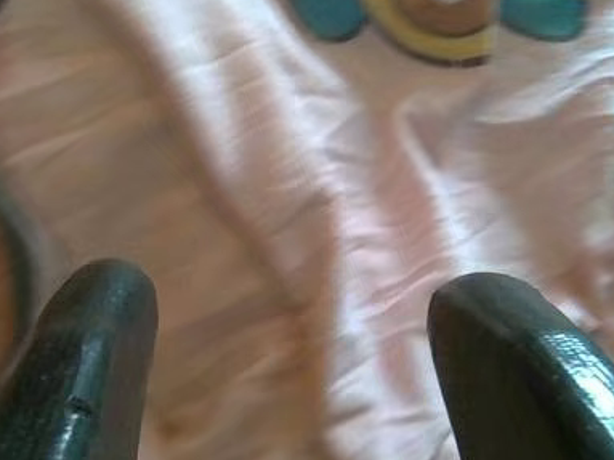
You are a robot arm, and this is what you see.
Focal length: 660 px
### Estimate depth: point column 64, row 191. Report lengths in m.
approx. 0.172 metres

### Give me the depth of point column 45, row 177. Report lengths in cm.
approx. 17.1 centimetres

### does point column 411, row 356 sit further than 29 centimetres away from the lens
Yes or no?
no

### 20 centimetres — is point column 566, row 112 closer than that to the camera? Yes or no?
no

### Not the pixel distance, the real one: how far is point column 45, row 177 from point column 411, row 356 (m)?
approx. 0.124 metres

